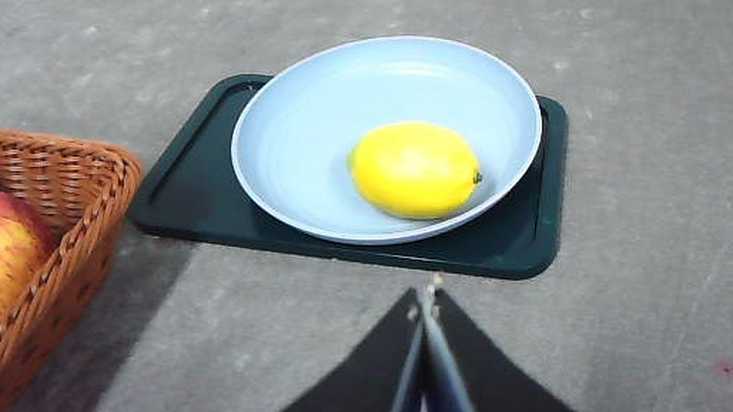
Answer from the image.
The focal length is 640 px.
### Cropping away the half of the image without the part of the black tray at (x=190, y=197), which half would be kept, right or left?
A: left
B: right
A

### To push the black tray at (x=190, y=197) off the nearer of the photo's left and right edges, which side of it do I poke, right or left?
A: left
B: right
B

